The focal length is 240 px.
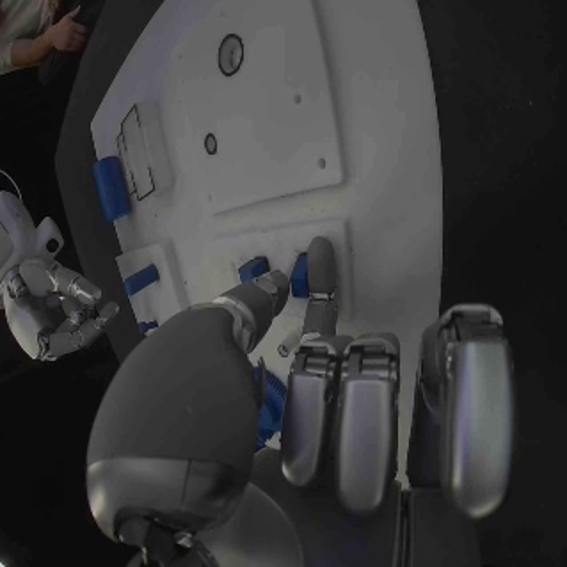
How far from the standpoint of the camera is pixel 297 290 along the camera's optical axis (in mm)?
136

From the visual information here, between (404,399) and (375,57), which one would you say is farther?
(404,399)

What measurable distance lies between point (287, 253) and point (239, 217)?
0.156 ft

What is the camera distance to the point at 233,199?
16.1 cm

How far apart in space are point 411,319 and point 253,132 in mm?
130

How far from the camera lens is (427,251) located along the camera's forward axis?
0.376 ft

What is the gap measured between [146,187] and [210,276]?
9.0 centimetres

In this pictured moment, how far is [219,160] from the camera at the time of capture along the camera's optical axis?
0.511ft

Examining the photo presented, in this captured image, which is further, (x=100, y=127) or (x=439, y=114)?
(x=100, y=127)

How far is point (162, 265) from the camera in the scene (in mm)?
233

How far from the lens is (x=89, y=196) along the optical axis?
13.92 inches

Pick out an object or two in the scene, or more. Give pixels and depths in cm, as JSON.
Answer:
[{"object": "small blue peg", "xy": [299, 271], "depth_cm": 13.6}]

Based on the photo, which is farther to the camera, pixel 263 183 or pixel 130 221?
pixel 130 221

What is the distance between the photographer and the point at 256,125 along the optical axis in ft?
0.437

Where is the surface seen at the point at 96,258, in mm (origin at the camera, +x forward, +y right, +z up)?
(432, -409, 53)

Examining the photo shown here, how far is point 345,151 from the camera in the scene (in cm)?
12.1

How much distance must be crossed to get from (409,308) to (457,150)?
0.074m

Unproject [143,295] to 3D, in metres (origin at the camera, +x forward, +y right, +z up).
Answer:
(0.287, -0.188, -0.010)
